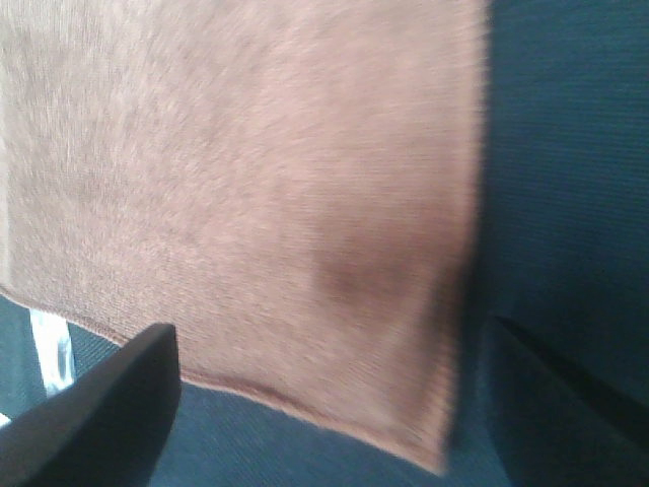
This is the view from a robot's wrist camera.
### Gripper needs to go left or right to reach the towel near <253, 171>? Answer in JSON.
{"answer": "left"}

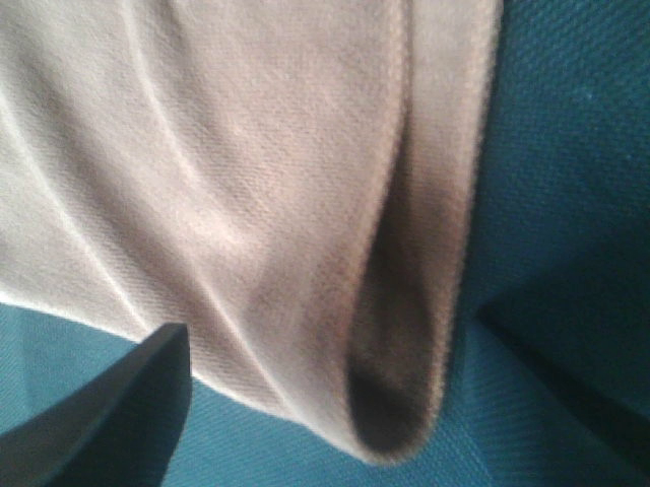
### Gripper needs to go left or right to reach the towel near <234, 171>? Answer in JSON.
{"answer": "left"}

